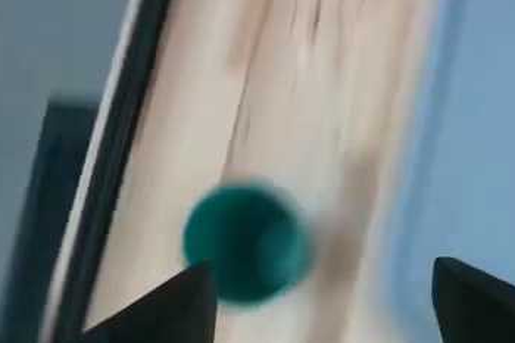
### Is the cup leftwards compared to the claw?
Yep

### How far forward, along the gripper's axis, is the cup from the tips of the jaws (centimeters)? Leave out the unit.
25.8

